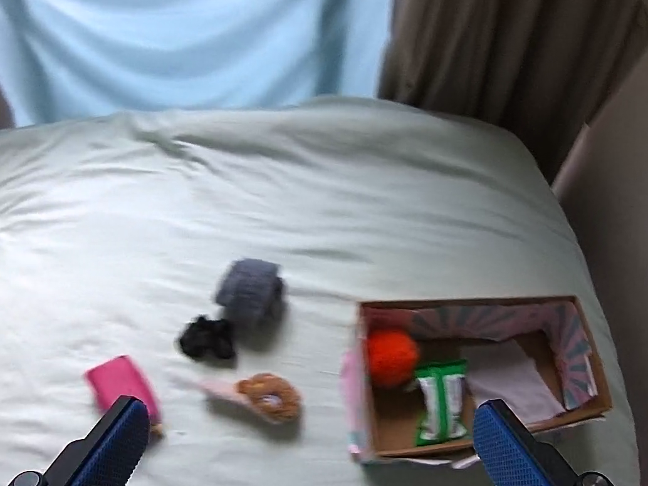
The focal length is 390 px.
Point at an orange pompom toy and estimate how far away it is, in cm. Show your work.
Location: (393, 352)
Endpoints: (390, 328), (395, 386)
Size in the image = sqrt((395 - 390)**2 + (386 - 328)**2) = 58 px
Actual size ~ 6.8 cm
Distance = focal length * actual size / size in the image = 390 * 6.8 / 58 = 45.7 cm
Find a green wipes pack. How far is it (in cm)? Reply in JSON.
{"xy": [442, 381], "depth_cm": 43.8}
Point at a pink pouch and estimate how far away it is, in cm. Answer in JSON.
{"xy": [115, 378], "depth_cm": 42.5}
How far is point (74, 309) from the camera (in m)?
0.517
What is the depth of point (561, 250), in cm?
60.7
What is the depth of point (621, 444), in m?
0.414
